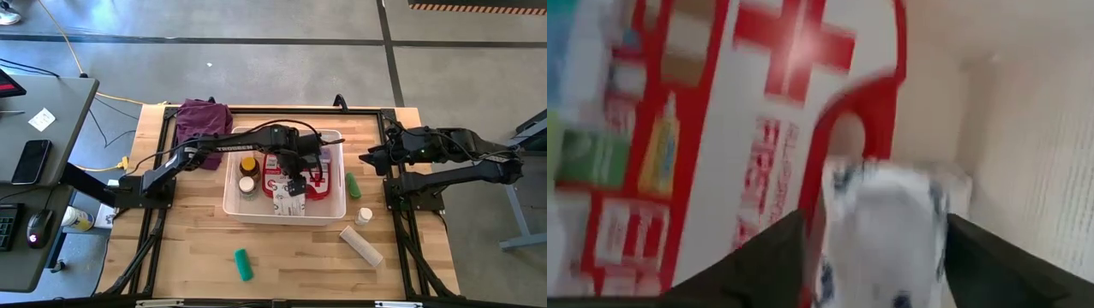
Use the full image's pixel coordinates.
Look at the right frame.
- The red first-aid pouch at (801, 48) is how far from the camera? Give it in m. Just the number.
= 0.160
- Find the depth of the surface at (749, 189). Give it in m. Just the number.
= 0.157
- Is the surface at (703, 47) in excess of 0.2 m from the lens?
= no
